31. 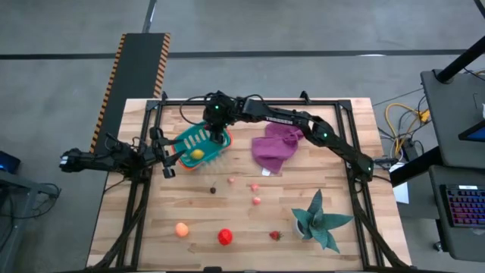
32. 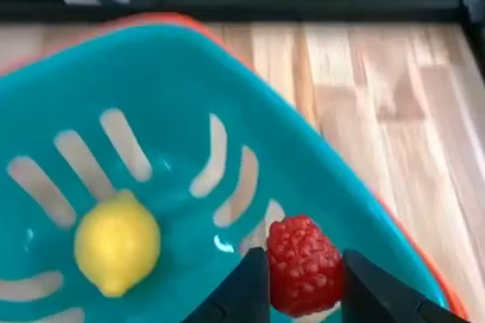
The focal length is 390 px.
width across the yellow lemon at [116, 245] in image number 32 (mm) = 47
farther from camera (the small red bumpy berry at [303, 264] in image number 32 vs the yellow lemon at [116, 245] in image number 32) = yellow lemon
